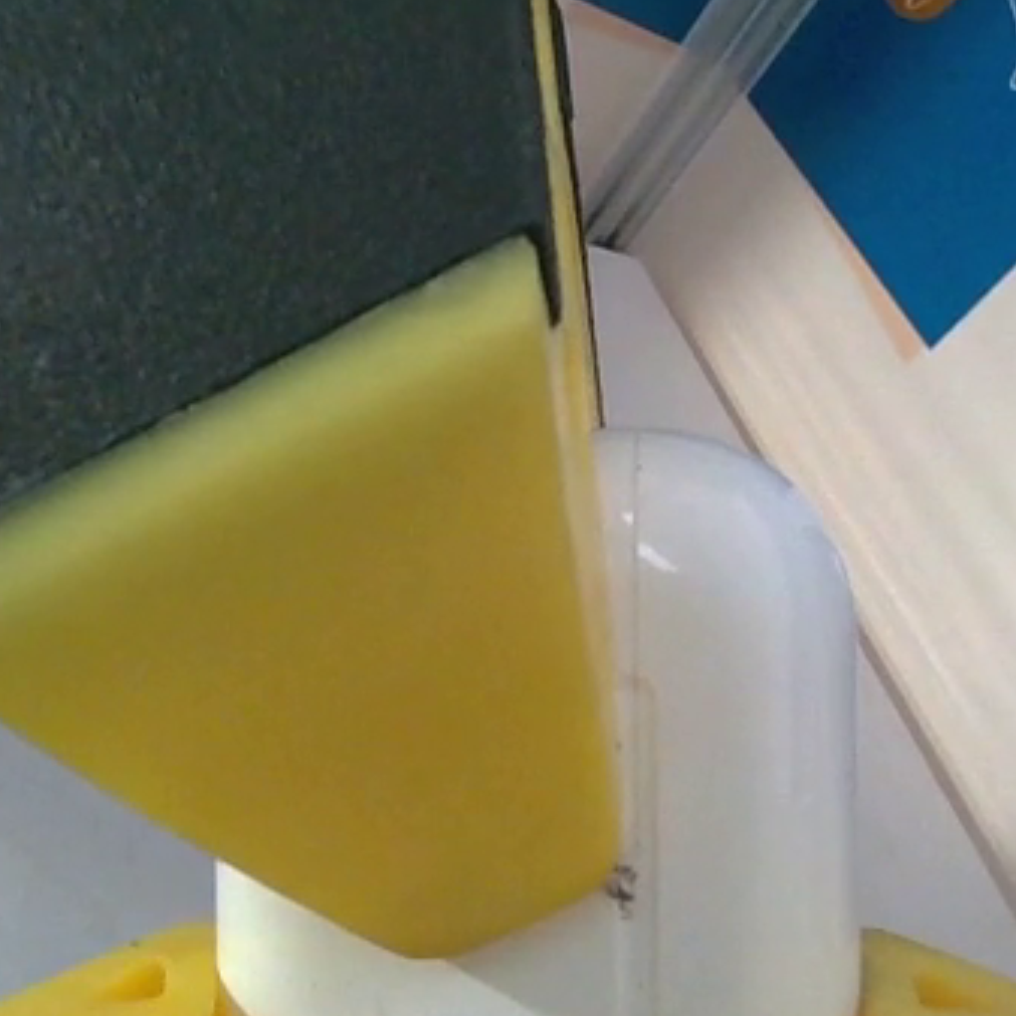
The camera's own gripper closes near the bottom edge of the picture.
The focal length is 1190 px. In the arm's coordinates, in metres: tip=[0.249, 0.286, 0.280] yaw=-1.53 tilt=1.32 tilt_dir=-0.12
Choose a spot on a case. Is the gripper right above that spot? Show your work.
Case: at (731, 755)
Spot straight below the gripper: (544, 996)
Error right in the image: about -0.007 m, ignoring height (the point only appears right of the landing spot because of the viewpoint)
Error up in the image: about -0.001 m
Image right, in the arm's axes = (cos(yaw), sin(yaw)) = (cos(-1.53), sin(-1.53)) = (0.041, -0.999)
Image up, in the arm's axes = (-sin(yaw), cos(yaw)) = (0.999, 0.041)
Move = error right * image right + error up * image up = -0.007 * (0.041, -0.999) + (-0.001) * (0.999, 0.041) = (-0.001, 0.007) m
Target = tip + move = (0.249, 0.286) + (-0.001, 0.007) = (0.248, 0.293) m
Distance to move = sqrt((-0.001)^2 + 0.007^2) = 0.007 m
Lined up (within 0.02 m)? 0.007 < 0.02, so yes
